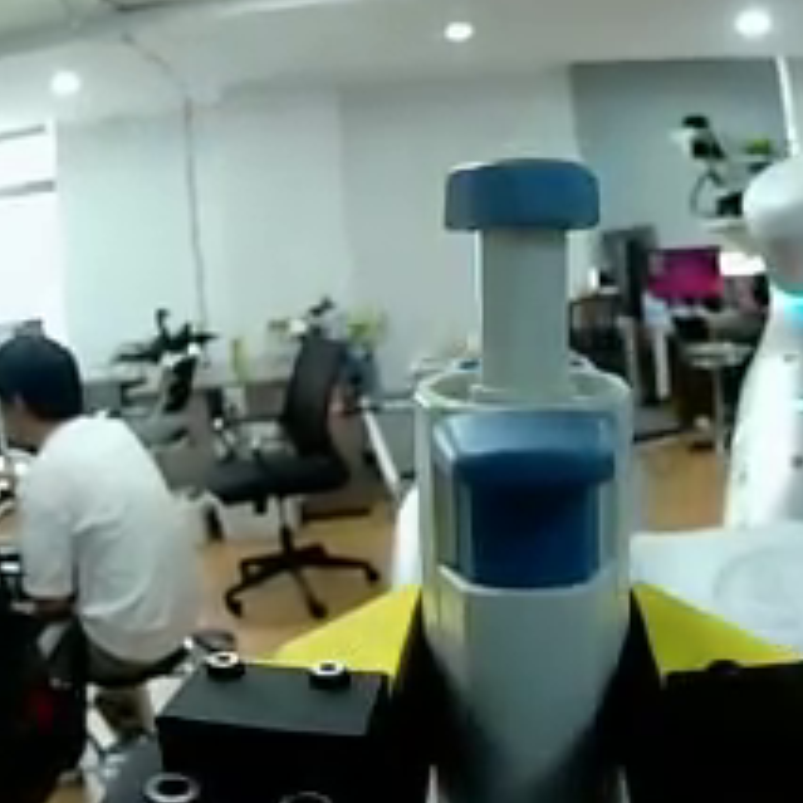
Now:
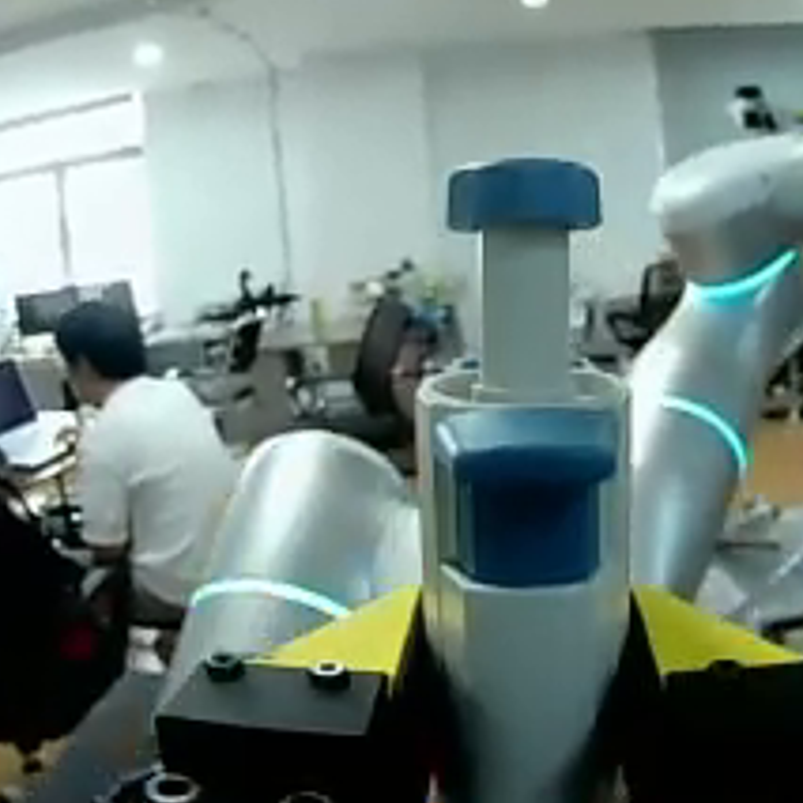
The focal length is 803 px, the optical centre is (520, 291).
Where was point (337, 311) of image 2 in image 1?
[258, 349]
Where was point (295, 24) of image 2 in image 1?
[217, 55]
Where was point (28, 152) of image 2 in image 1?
out of view
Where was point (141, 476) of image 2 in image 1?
[86, 522]
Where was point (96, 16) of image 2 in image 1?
[17, 41]
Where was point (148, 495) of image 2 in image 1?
[93, 543]
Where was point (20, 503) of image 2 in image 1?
out of view
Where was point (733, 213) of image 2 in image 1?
out of view
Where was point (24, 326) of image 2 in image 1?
out of view
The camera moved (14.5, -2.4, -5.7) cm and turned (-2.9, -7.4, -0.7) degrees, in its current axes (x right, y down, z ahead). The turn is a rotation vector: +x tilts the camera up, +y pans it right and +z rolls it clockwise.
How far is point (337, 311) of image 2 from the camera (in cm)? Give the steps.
In image 1: (258, 349)
Lens distortion: too large to triangulate
Depth ≈ 472.9 cm
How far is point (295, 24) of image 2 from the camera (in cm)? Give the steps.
In image 1: (217, 55)
Lens distortion: too large to triangulate
Depth ≈ 436.6 cm
